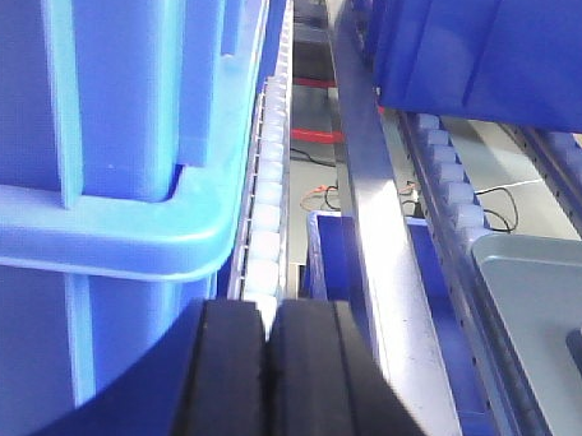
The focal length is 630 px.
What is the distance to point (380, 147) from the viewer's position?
2.008 feet

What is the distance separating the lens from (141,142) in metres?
0.184

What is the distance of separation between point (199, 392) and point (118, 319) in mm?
132

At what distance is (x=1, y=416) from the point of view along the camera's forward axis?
0.245 meters

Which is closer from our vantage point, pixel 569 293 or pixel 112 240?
pixel 112 240

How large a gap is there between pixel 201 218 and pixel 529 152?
0.642 m

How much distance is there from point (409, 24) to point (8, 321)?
20.71 inches

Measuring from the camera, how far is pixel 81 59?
0.174m

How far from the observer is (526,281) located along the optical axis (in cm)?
45.1

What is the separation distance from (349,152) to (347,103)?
112 millimetres

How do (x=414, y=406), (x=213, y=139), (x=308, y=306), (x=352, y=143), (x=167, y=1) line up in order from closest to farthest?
(x=308, y=306)
(x=167, y=1)
(x=213, y=139)
(x=414, y=406)
(x=352, y=143)

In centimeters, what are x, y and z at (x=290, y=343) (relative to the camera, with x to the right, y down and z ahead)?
(0.0, 1.9, 9.7)

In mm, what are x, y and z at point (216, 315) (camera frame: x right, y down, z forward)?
(-13, 16, 106)

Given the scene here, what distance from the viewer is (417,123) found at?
700mm

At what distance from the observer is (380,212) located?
0.511m

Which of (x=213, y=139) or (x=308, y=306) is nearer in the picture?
(x=308, y=306)

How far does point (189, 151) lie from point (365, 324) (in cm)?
23.1

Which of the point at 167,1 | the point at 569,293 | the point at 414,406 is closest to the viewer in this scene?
the point at 167,1

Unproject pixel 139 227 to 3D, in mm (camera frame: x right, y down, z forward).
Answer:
(-44, 3, 181)

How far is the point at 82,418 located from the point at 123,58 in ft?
0.401

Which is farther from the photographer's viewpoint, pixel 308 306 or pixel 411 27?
pixel 411 27

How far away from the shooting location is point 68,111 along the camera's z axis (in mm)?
174

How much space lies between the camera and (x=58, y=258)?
177 mm
